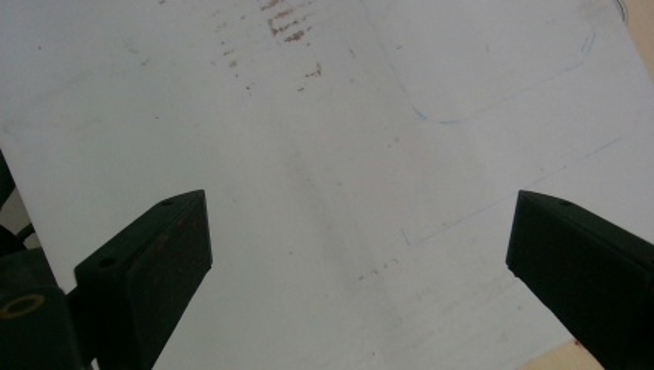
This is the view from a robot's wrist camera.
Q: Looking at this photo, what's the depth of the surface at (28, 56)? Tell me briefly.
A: Relative to the camera, the surface at (28, 56) sits at a depth of 25.4 centimeters.
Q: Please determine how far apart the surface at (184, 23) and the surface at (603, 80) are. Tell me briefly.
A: From the surface at (184, 23) to the surface at (603, 80) it is 35.2 centimeters.
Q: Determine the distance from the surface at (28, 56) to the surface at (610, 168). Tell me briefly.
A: The surface at (28, 56) and the surface at (610, 168) are 47.4 centimeters apart.
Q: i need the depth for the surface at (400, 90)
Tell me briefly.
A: The depth of the surface at (400, 90) is 27.0 centimeters.
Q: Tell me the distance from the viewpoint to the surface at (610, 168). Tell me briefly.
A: In camera coordinates, the surface at (610, 168) has a depth of 27.8 centimeters.
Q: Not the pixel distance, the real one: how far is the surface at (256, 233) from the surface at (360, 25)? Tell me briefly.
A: The distance of the surface at (256, 233) from the surface at (360, 25) is about 18.7 centimeters.
